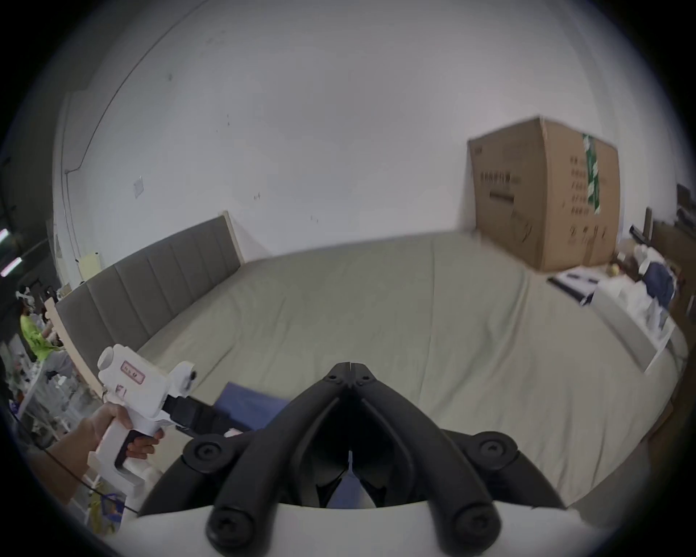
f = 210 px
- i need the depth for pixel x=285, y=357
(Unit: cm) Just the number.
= 42.8
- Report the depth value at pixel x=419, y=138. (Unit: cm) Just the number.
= 87.7
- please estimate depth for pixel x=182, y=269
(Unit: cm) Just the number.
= 82.1
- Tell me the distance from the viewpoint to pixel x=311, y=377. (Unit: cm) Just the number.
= 36.7
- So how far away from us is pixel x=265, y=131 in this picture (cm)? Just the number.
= 95.7
